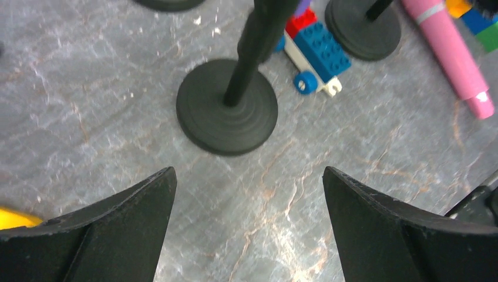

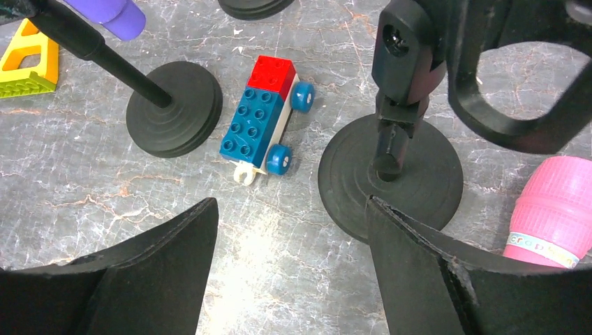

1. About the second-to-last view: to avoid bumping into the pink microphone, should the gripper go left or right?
left
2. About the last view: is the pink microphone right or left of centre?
right
